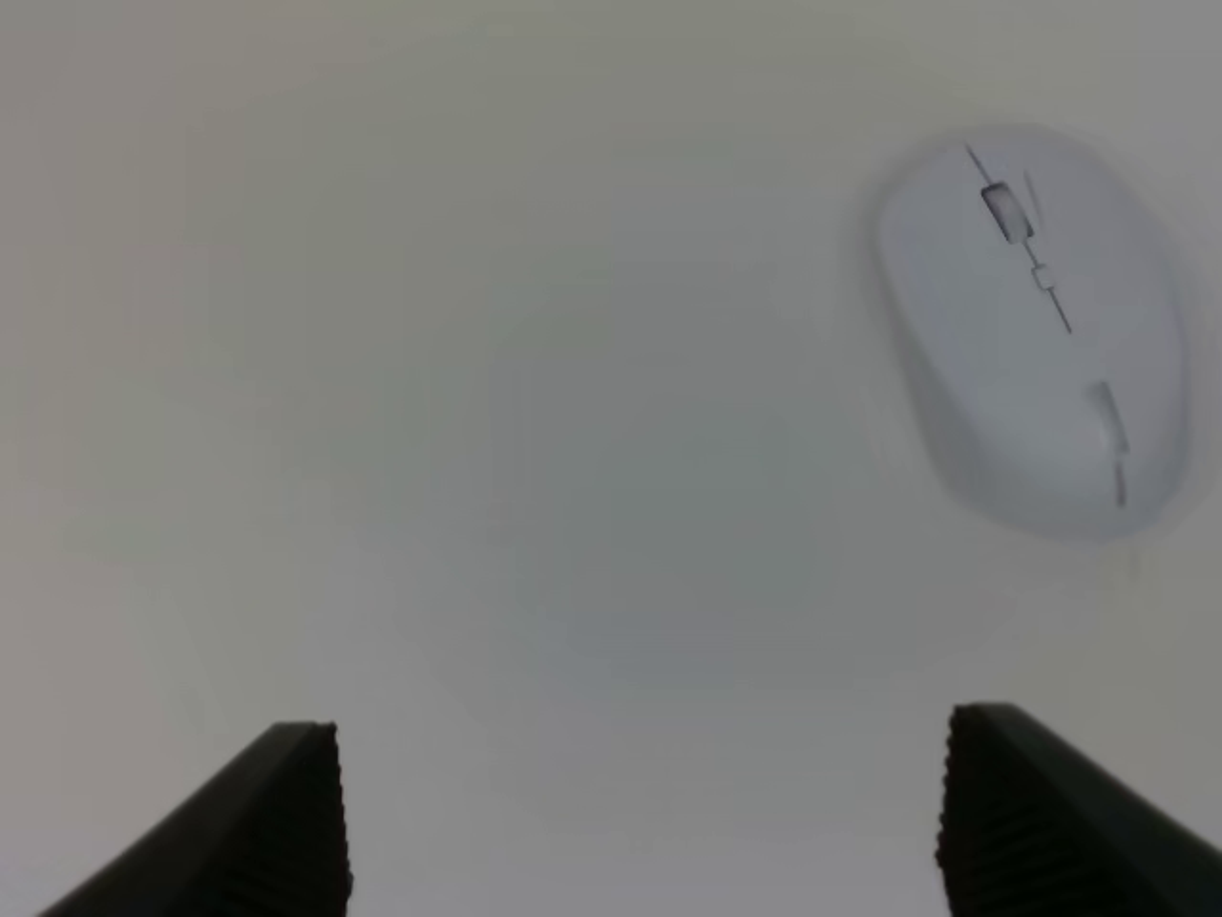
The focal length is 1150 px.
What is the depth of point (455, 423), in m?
0.298
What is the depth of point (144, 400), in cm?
29.9
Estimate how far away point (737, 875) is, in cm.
29.3
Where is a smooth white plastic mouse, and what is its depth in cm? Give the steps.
Pixel: (1028, 268)
Endpoints: (993, 129), (1093, 537)
Span in pixels = √((1093 − 993)² + (537 − 129)²) = 420 px
Physical span ≈ 10.6 cm
Depth = focal length × physical span / span in pixels = 1150 × 10.6 / 420 = 29.0 cm
